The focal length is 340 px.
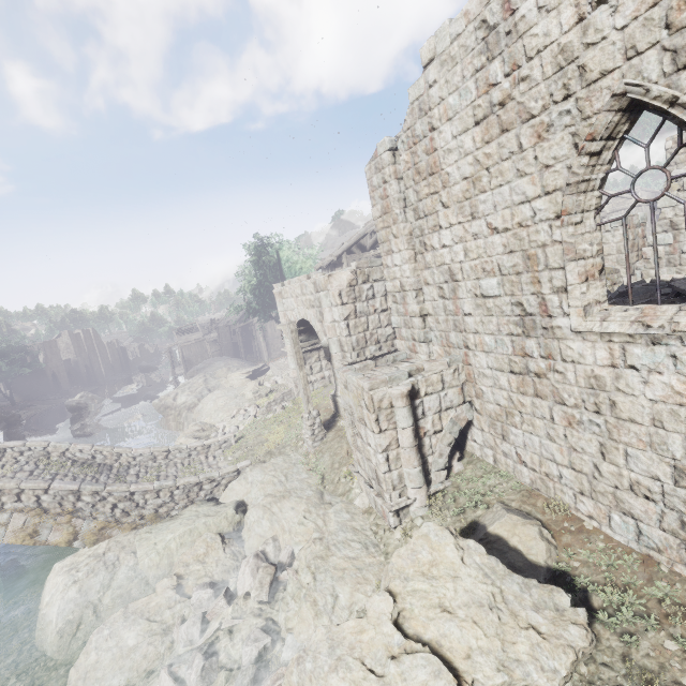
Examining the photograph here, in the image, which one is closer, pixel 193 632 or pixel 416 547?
pixel 416 547

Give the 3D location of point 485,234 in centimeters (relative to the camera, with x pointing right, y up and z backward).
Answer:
(292, 224, -705)

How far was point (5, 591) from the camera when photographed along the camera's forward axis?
39.0 feet

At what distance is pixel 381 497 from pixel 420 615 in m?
3.75

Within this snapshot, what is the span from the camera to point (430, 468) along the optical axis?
27.8ft

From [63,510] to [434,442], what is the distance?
11687mm

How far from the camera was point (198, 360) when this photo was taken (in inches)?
2704

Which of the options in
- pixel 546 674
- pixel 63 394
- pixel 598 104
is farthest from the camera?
pixel 63 394

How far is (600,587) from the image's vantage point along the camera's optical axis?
5.37m

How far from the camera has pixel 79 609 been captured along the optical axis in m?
9.40

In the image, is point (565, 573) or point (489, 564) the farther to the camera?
point (565, 573)

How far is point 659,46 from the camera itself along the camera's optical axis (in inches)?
161

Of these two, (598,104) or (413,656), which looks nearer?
(413,656)

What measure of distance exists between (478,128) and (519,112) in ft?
2.88

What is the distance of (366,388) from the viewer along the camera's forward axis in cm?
782

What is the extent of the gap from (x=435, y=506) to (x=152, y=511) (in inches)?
387

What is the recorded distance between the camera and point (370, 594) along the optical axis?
23.1 feet

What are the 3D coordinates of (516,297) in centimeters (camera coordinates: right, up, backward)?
(341, 90, -677)

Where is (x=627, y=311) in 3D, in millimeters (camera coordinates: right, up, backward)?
(4411, 490, -5316)

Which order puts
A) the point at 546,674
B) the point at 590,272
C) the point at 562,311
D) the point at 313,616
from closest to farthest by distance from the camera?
the point at 546,674, the point at 590,272, the point at 562,311, the point at 313,616

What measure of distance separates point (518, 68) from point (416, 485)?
8.35 metres

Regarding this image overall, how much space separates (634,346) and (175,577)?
11295 mm

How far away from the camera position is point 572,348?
5.99m
